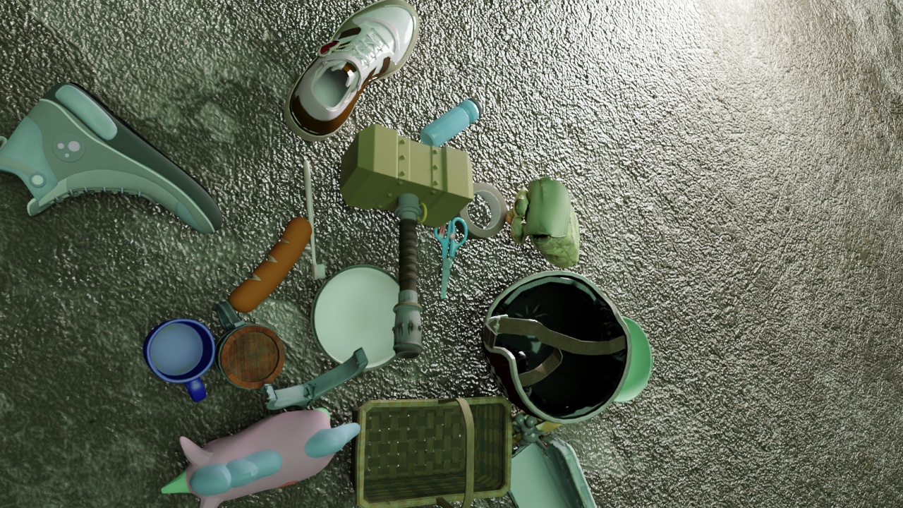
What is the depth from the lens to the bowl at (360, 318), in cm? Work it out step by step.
Edges: (365, 265), (365, 370)
Actual size across the view ≈ 15.6 cm
Size in the image = 370 − 265 = 105 px
Focal length ≈ 650 px
Depth = focal length × actual size / size in the image = 650 × 15.6 / 105 = 96.6 cm
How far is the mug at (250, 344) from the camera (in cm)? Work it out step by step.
Edges: (228, 302), (229, 382)
Actual size across the view ≈ 10.5 cm
Size in the image = √((229 − 228)² + (382 − 302)²) = 80 px
Depth = focal length × actual size / size in the image = 650 × 10.5 / 80 = 85.3 cm
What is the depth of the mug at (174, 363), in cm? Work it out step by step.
Edges: (195, 320), (195, 402)
Actual size across the view ≈ 10.6 cm
Size in the image = 402 − 320 = 82 px
Depth = focal length × actual size / size in the image = 650 × 10.6 / 82 = 84.0 cm
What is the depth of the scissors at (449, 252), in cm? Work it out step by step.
Edges: (437, 227), (444, 298)
Actual size across the view ≈ 11.7 cm
Size in the image = √((444 − 437)² + (298 − 227)²) = 71 px
Depth = focal length × actual size / size in the image = 650 × 11.7 / 71 = 107.1 cm
